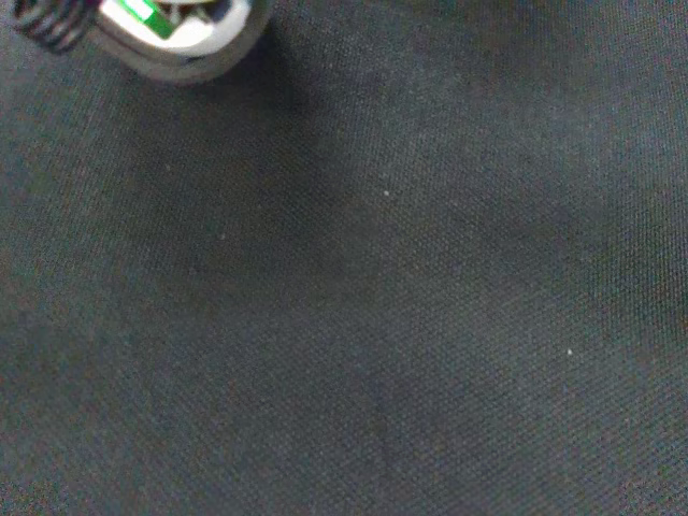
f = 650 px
Range to point column 492, row 352?
Answer: 101 millimeters
Taking point column 29, row 327 as the reference, how far behind it is point column 126, row 80 in depth?
Answer: 21 millimeters
What's the z-distance of point column 424, row 94 from the camera?
Answer: 122 millimeters
What's the camera's distance to point column 12, row 106?
Answer: 118 millimeters
Estimate depth: point column 481, row 120.
Answer: 119 millimeters
How far from point column 492, row 352 is point column 481, row 120?
Answer: 44 millimeters
Straight-line distance, point column 126, row 80 to point column 424, row 94?
Answer: 55 millimeters
